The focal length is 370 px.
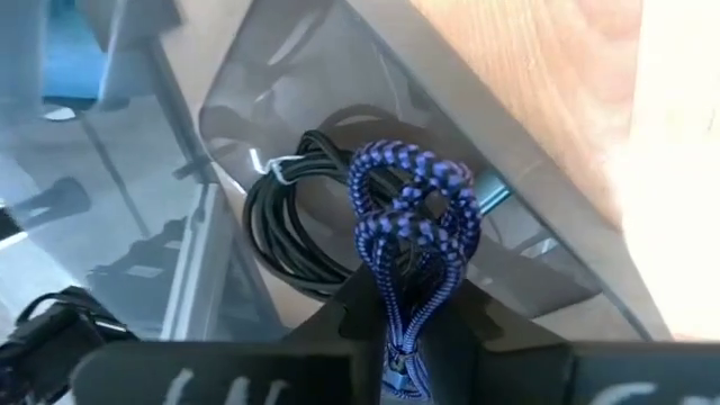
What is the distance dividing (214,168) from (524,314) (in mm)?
173

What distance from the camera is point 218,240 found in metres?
0.20

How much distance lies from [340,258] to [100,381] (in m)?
0.15

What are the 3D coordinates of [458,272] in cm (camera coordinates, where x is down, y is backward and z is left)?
(1.4, -7.7, -2.1)

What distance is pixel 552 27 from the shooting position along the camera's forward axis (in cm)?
10.7

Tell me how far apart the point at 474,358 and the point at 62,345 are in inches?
16.05

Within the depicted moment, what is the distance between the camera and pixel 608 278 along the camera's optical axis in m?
0.14

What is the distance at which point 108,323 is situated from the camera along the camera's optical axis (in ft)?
1.12

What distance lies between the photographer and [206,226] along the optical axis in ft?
0.65

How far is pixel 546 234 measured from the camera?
5.48 inches

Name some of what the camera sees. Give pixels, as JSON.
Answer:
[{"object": "blue-purple coiled USB-C cable", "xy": [411, 219]}]

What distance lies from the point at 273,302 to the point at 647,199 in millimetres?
202

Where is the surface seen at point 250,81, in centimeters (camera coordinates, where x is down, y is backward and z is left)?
(-5.5, -16.2, 4.9)

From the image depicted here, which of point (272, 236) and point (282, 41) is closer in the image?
point (282, 41)

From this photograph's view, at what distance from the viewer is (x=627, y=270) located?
0.13m

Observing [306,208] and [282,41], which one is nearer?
[282,41]

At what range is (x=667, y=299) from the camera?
131 mm

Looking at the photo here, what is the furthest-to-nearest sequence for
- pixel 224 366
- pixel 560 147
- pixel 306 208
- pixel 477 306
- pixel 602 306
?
pixel 306 208 > pixel 602 306 > pixel 560 147 > pixel 477 306 > pixel 224 366
